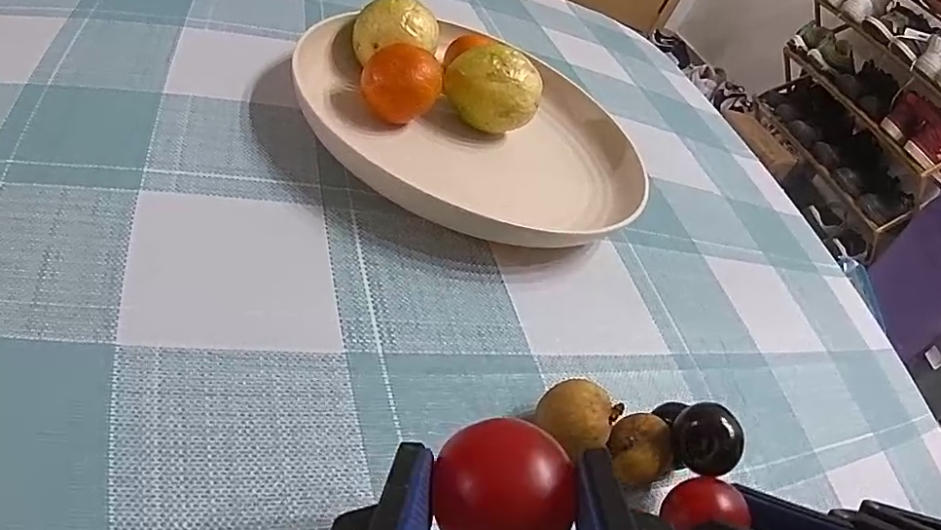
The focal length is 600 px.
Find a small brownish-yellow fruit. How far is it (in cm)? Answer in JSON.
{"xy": [641, 442], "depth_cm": 19.7}
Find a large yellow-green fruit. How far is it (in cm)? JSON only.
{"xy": [392, 19], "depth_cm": 28.2}
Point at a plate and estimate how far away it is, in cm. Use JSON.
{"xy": [565, 178], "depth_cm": 32.5}
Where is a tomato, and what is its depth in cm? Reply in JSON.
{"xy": [500, 477], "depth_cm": 11.5}
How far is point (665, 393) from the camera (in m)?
0.252
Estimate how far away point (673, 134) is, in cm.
46.3
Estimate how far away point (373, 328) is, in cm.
20.7
